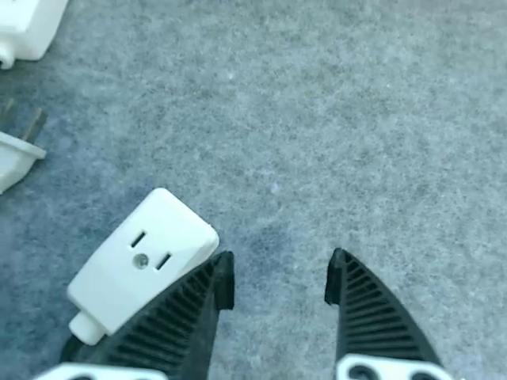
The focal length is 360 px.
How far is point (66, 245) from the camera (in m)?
0.139
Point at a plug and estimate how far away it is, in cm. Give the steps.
Pixel: (162, 241)
Edge pixels: (74, 335), (192, 211)
Apparent span = √((192 − 74)² + (335 − 211)²) = 171 px
Actual span ≈ 5.7 cm
Distance = focal length × actual span / apparent span = 360 × 5.7 / 171 = 12.0 cm
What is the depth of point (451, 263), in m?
0.152
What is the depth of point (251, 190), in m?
0.152
